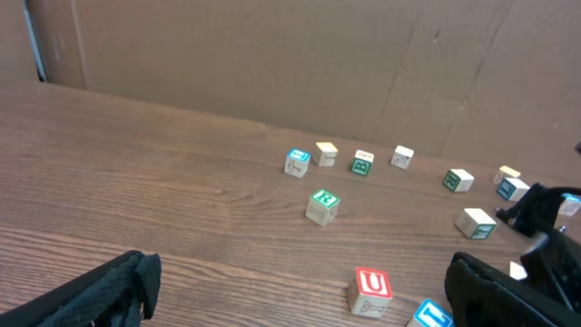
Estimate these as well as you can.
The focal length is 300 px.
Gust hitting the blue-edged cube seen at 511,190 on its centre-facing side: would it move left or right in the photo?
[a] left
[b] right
b

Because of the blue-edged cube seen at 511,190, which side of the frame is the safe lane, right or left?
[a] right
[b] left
b

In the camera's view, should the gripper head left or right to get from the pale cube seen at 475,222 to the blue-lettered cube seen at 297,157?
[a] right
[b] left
b

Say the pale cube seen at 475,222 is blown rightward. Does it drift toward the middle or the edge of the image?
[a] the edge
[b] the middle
a

